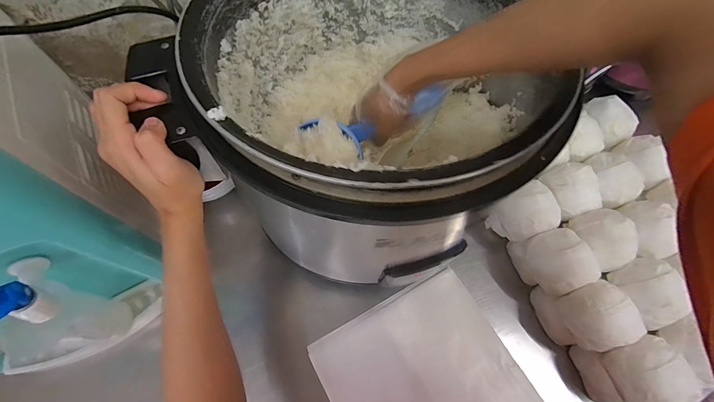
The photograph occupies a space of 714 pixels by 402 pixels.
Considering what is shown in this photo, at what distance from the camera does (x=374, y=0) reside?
1.414 feet

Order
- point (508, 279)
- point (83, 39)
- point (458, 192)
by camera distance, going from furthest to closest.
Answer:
point (508, 279) > point (83, 39) > point (458, 192)

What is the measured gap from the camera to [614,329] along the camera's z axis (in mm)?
393

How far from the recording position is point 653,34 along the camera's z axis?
18.5 centimetres

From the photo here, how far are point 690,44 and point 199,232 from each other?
0.36 m

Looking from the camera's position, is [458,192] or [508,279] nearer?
[458,192]

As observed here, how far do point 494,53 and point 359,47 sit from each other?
29.0 cm

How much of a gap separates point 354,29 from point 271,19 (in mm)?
132

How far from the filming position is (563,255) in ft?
1.41

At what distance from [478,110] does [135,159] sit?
36.0 cm

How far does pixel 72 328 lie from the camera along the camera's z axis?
1.081 feet

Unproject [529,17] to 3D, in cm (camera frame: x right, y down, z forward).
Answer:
(12.1, -12.9, 22.1)

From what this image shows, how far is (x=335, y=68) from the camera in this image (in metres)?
0.50

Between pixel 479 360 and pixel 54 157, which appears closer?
pixel 54 157

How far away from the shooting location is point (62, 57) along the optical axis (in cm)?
39.1

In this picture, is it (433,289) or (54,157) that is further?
(433,289)

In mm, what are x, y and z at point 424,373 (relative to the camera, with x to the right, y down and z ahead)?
(93, 239, 437)

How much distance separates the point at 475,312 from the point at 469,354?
6.1 centimetres

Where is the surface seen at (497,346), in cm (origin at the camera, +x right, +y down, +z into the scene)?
(20.6, 21.3, 46.1)

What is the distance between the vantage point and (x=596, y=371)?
0.42 meters

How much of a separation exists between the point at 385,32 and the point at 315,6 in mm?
112

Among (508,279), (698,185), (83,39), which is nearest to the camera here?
(698,185)

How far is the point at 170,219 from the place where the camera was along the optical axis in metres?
0.26
